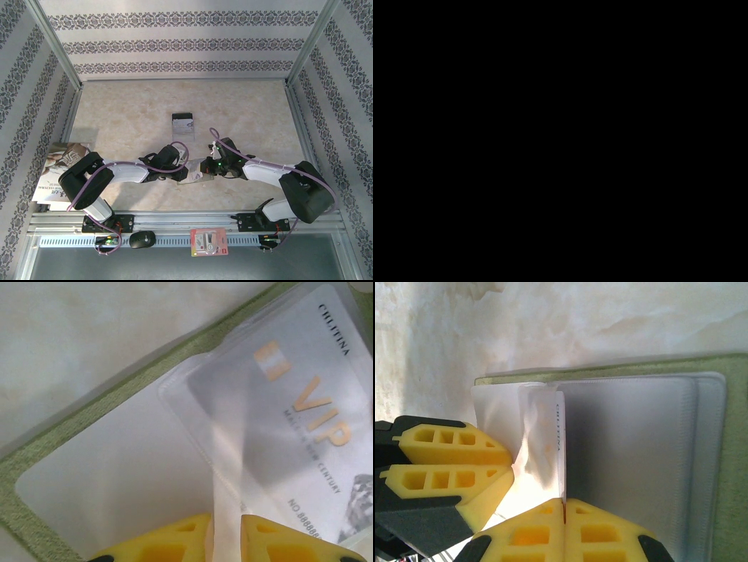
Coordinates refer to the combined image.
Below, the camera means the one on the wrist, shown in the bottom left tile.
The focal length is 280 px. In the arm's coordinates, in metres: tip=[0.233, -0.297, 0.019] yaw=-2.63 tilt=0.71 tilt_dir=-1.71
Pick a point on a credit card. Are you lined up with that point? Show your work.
Credit card: pixel (306, 416)
Going straight down, the gripper lands at: (221, 526)
Offset right in the picture ≈ 0.027 m
Offset up in the picture ≈ 0.039 m
Picture right, in the arm's axes = (cos(yaw), sin(yaw)) = (cos(-2.63), sin(-2.63)) = (-0.872, -0.490)
Picture up, in the arm's axes = (-sin(yaw), cos(yaw)) = (0.490, -0.872)
Move = offset right × picture right + offset up × picture up = 0.027 × (-0.872, -0.490) + 0.039 × (0.490, -0.872) = (-0.004, -0.047) m
Goal = tip + move = (0.233, -0.297) + (-0.004, -0.047) = (0.229, -0.344) m
Length of the move = √((-0.004)² + (-0.047)²) = 0.047 m
Lined up (within 0.02 m)? 0.047 ≥ 0.02, so no
